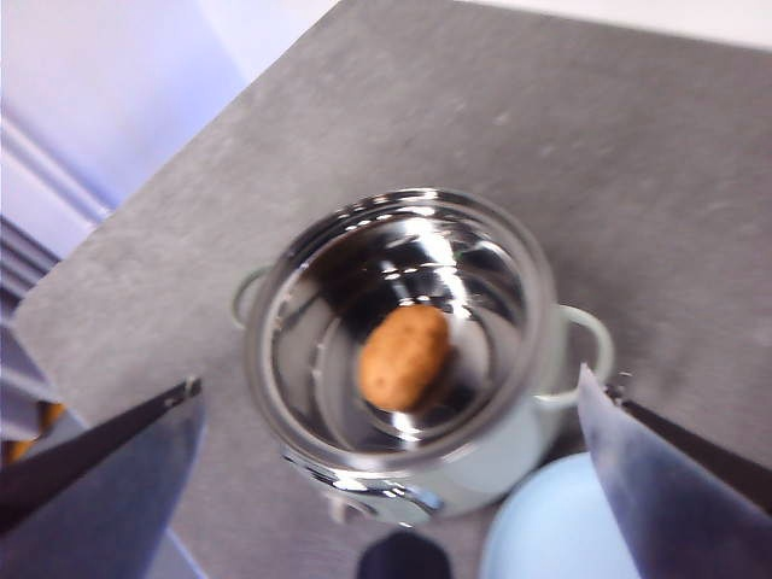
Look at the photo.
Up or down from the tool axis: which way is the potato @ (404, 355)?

Down.

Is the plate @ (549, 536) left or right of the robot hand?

Right.

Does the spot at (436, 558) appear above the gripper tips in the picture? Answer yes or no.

No.

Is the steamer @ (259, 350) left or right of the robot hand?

Left.

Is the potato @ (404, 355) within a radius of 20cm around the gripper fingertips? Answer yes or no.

No.

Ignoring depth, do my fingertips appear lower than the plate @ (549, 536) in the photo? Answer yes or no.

No.

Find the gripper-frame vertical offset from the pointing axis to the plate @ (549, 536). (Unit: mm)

Down 251mm.

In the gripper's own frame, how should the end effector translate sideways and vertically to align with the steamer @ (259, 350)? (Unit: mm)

Left 104mm, down 124mm.

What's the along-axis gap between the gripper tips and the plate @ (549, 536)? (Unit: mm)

About 200mm.

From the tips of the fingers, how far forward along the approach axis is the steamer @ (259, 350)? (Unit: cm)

About 25.9cm.

